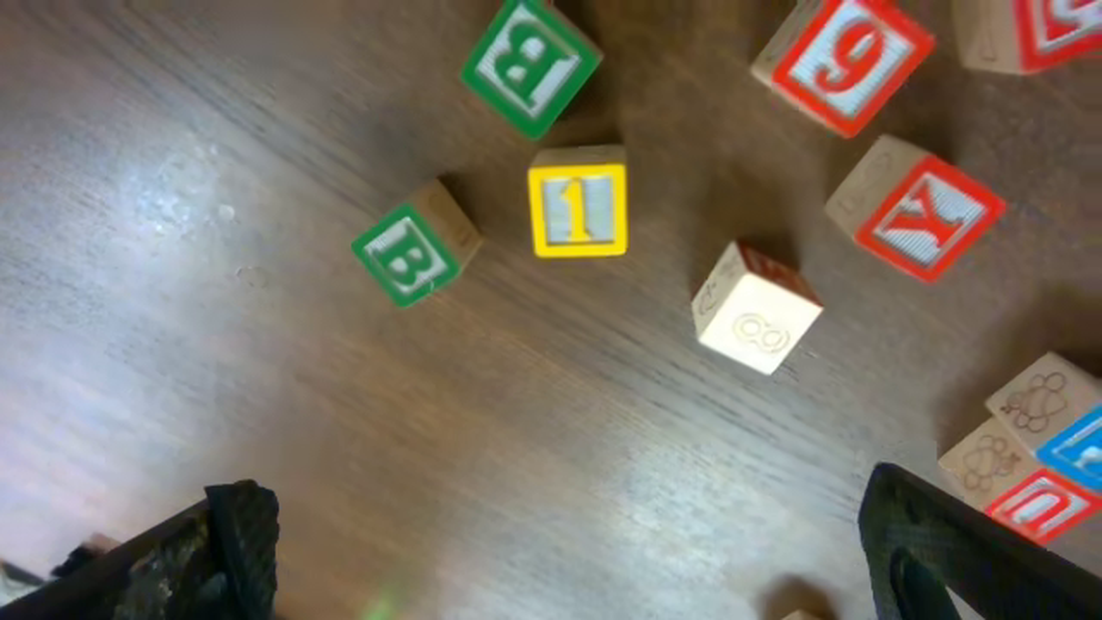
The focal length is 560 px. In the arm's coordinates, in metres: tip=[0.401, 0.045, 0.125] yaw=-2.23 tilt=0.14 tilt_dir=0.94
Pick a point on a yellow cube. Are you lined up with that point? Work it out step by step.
Yellow cube: at (577, 205)
Where the gripper would land: (599, 244)
Gap right in the image ≈ -0.007 m
Gap up in the image ≈ 0.024 m
Image right, in the arm's axes = (cos(yaw), sin(yaw)) = (cos(-2.23), sin(-2.23)) = (-0.612, -0.790)
Image up, in the arm's axes = (-sin(yaw), cos(yaw)) = (0.790, -0.612)
Move = gap right · image right + gap up · image up = -0.007 · (-0.612, -0.790) + 0.024 · (0.790, -0.612) = (0.023, -0.009) m
Goal = tip + move = (0.401, 0.045) + (0.023, -0.009) = (0.424, 0.036) m
Distance to move = √(0.023² + (-0.009)²) = 0.025 m
Lined up (within 0.02 m)? 0.025 ≥ 0.02, so no
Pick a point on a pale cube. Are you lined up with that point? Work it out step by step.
Pale cube: at (756, 310)
Where the gripper would land: (599, 244)
Gap right in the image ≈ 0.054 m
Gap up in the image ≈ -0.009 m
Image right, in the arm's axes = (cos(yaw), sin(yaw)) = (cos(-2.23), sin(-2.23)) = (-0.612, -0.790)
Image up, in the arm's axes = (-sin(yaw), cos(yaw)) = (0.790, -0.612)
Move = gap right · image right + gap up · image up = 0.054 · (-0.612, -0.790) + (-0.009) · (0.790, -0.612) = (-0.040, -0.037) m
Goal = tip + move = (0.401, 0.045) + (-0.040, -0.037) = (0.361, 0.008) m
Distance to move = √((-0.040)² + (-0.037)²) = 0.054 m
Lined up (within 0.02 m)? 0.054 ≥ 0.02, so no
